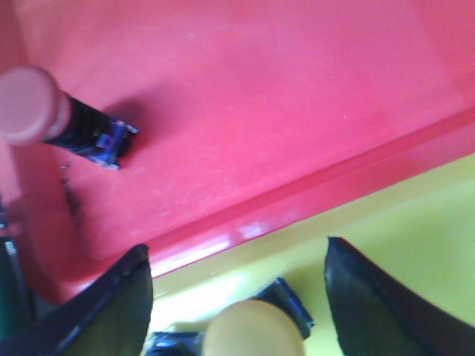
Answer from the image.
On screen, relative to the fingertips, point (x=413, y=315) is lower.
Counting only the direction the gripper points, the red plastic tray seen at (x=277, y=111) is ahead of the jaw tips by 12.1 cm.
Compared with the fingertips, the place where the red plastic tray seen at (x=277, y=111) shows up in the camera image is higher.
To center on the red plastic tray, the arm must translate right.
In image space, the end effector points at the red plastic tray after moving up.
